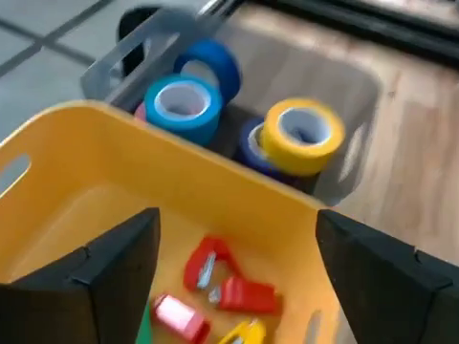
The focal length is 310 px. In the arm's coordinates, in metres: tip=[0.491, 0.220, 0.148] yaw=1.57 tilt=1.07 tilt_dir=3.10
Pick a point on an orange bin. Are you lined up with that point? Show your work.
Orange bin: at (113, 167)
Going straight down, the gripper lands at: (215, 325)
Error right in the picture ≈ -0.081 m
Error up in the picture ≈ 0.103 m
Picture right, in the arm's axes = (cos(yaw), sin(yaw)) = (cos(1.57), sin(1.57)) = (0.001, 1.000)
Picture up, in the arm's axes = (-sin(yaw), cos(yaw)) = (-1.000, 0.001)
Move = error right × picture right + error up × picture up = -0.081 × (0.001, 1.000) + 0.103 × (-1.000, 0.001) = (-0.103, -0.081) m
Goal = tip + move = (0.491, 0.220) + (-0.103, -0.081) = (0.388, 0.139) m
Distance to move = √((-0.103)² + (-0.081)²) = 0.131 m
Lined up (within 0.02 m)? 0.131 ≥ 0.02, so no
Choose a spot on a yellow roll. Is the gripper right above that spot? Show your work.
Yellow roll: at (302, 132)
Going straight down, the gripper lands at: (215, 325)
Error right in the picture ≈ 0.071 m
Error up in the picture ≈ 0.139 m
Picture right, in the arm's axes = (cos(yaw), sin(yaw)) = (cos(1.57), sin(1.57)) = (0.001, 1.000)
Picture up, in the arm's axes = (-sin(yaw), cos(yaw)) = (-1.000, 0.001)
Move = error right × picture right + error up × picture up = 0.071 × (0.001, 1.000) + 0.139 × (-1.000, 0.001) = (-0.139, 0.071) m
Goal = tip + move = (0.491, 0.220) + (-0.139, 0.071) = (0.352, 0.291) m
Distance to move = √((-0.139)² + 0.071²) = 0.156 m
Lined up (within 0.02 m)? 0.156 ≥ 0.02, so no
